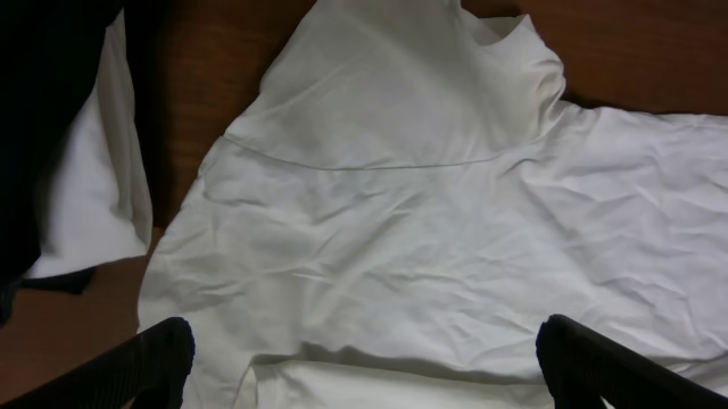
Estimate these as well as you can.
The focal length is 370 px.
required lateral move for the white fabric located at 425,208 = Right
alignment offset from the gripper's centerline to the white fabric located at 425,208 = Right 4.0 cm, then down 3.9 cm
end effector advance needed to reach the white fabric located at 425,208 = 15.2 cm
